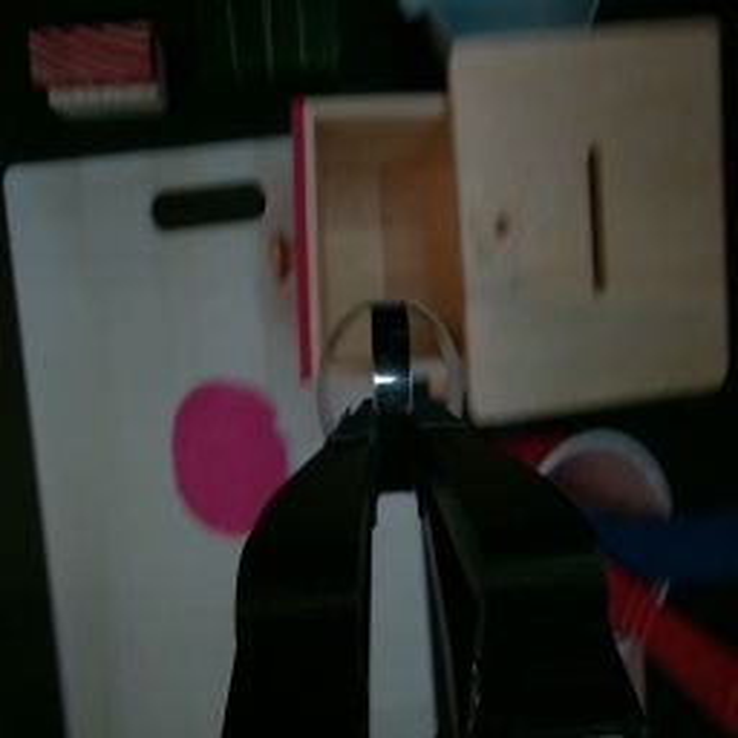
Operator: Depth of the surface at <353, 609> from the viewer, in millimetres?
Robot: 70 millimetres.
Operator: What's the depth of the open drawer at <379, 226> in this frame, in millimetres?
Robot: 330 millimetres.
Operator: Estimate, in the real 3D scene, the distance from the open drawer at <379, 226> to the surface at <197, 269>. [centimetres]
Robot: 13.1 centimetres.
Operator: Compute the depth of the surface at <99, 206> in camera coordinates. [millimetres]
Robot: 310 millimetres.
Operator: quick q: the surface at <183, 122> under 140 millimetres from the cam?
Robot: No.
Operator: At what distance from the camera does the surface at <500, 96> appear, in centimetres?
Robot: 23.8 centimetres.
